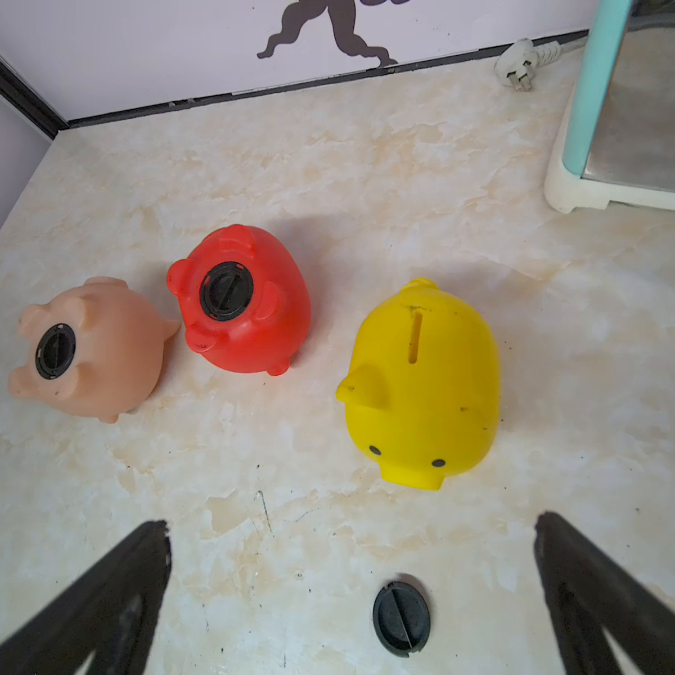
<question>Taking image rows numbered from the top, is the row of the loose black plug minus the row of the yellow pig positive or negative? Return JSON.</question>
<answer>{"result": "positive"}</answer>
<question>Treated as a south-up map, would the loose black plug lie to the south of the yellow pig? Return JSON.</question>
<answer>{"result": "no"}</answer>
